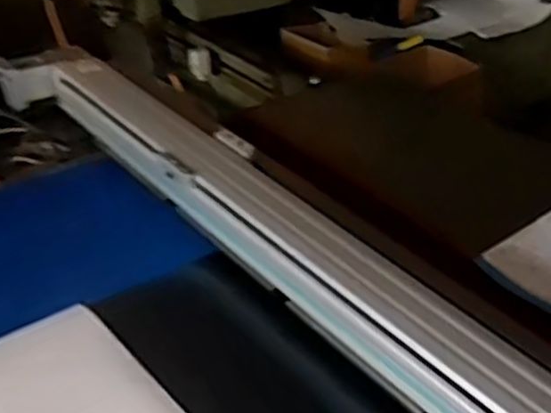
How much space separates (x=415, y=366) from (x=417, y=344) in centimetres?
2.5

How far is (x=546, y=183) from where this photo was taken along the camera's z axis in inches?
62.37

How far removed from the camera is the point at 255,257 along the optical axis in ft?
3.30

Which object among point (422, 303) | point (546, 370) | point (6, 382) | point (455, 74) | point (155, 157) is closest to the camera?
point (546, 370)

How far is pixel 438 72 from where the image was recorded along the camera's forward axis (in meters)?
2.33

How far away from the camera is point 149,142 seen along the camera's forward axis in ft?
3.94

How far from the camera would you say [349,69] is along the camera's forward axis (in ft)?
7.46

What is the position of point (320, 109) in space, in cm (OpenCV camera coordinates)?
(14.8, -30.1, 223.2)

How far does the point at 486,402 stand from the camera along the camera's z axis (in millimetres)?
692

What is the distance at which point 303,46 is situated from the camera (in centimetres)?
224.4

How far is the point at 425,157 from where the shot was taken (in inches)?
77.69

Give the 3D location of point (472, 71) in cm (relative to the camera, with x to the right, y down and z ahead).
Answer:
(63.9, -44.6, 224.6)

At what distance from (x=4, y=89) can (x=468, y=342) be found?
1.01m

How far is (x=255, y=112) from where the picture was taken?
2.25 meters

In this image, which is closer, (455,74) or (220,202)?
(220,202)

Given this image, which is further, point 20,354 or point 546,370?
point 20,354

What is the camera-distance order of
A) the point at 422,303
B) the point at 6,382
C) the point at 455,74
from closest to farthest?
the point at 422,303, the point at 6,382, the point at 455,74

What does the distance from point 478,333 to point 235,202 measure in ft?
1.32

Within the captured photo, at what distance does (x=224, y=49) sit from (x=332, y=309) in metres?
1.63

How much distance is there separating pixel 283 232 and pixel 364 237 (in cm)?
10.5

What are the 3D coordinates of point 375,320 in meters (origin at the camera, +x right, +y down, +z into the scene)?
(0.115, 0.132, 0.812)

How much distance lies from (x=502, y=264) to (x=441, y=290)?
22.4 cm
